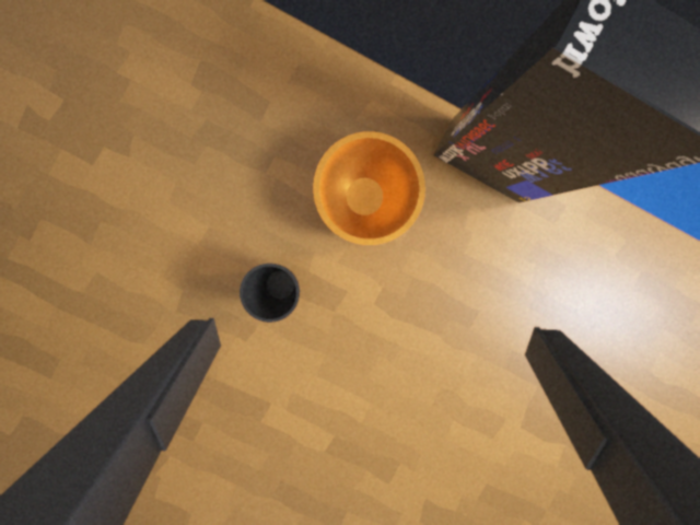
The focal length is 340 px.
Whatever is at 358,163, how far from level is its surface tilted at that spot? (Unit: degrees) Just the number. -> 46
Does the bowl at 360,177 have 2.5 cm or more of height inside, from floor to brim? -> yes
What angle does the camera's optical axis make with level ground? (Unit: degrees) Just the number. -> 86
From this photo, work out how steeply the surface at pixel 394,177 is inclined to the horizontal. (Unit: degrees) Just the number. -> 48
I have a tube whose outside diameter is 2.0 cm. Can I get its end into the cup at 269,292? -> yes
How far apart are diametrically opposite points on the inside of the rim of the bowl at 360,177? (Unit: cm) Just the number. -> 8.2
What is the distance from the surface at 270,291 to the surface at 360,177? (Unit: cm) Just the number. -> 13.7
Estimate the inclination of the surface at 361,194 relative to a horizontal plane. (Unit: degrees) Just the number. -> 0
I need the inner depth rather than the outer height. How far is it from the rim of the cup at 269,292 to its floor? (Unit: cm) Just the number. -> 5.4
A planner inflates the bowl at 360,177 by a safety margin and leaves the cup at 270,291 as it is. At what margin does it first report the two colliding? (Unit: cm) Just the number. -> 4.7
